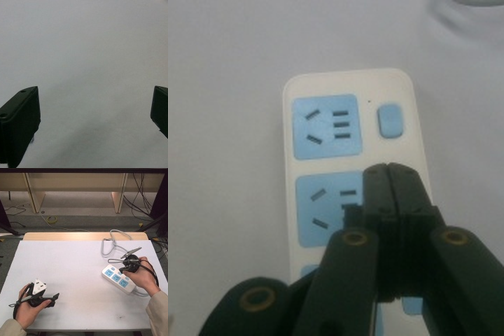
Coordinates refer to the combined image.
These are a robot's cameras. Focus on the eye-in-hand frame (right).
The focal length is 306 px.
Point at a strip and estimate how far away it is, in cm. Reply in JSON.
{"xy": [345, 84], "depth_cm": 16.4}
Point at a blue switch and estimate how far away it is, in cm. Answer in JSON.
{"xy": [389, 119], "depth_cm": 15.9}
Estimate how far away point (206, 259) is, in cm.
16.5
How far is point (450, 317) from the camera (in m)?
0.06
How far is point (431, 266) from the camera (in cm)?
7.2
